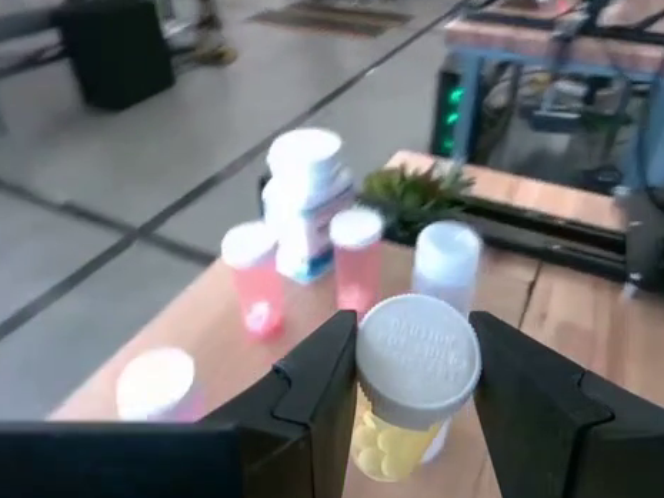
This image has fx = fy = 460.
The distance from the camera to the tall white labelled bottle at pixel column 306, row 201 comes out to 267 mm.
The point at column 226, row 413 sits 62 mm from the camera.
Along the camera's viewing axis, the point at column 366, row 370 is 93 mm out.
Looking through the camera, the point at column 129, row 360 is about 262 mm away.
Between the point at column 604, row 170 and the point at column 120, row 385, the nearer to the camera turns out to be the point at column 120, row 385.
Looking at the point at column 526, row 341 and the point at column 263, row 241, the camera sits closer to the point at column 526, row 341.
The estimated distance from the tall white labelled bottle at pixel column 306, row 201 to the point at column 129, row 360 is 130 mm.
